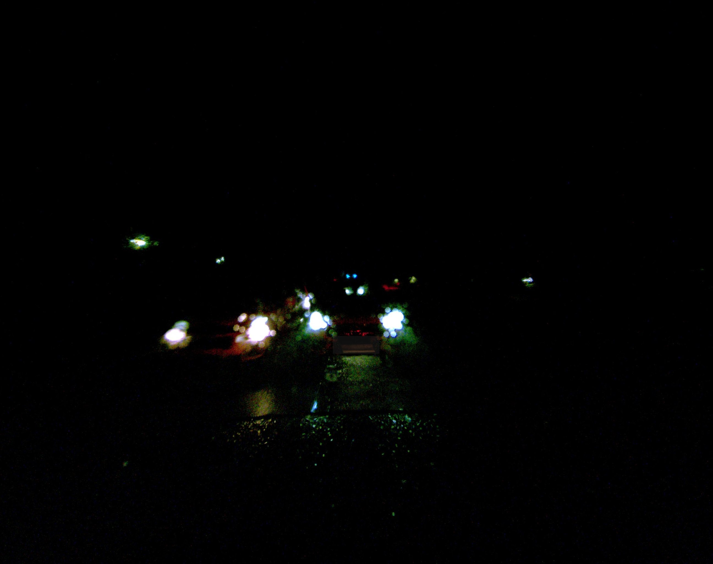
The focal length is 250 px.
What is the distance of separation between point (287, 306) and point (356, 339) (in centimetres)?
197

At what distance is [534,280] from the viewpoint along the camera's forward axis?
75.0m

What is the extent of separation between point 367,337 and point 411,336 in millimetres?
3578

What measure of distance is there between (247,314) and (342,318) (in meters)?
1.72

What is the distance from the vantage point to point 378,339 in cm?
447

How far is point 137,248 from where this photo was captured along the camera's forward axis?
5269cm

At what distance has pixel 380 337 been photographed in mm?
4546

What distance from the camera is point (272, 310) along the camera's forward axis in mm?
4902

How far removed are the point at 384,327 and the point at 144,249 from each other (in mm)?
61750

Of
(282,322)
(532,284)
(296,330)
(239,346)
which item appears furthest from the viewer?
(532,284)

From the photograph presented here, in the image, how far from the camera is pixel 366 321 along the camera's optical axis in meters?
4.61

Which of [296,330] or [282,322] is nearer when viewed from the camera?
[282,322]

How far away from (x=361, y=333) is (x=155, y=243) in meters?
61.5

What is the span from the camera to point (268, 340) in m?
4.55

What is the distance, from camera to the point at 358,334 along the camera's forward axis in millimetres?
4572

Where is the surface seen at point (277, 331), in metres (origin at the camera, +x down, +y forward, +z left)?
(0.94, 5.05, 1.62)

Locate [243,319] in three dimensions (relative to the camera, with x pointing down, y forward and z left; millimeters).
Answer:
(648, 4709, 2148)

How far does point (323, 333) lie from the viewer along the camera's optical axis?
15.0 ft

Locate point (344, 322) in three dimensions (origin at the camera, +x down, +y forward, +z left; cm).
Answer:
(68, 458, 24)

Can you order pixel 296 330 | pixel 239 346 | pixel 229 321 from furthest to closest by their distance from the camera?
pixel 296 330
pixel 229 321
pixel 239 346

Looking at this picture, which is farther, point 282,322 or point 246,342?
point 282,322

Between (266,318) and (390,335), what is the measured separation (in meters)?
2.38

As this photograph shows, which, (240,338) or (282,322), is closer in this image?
(240,338)
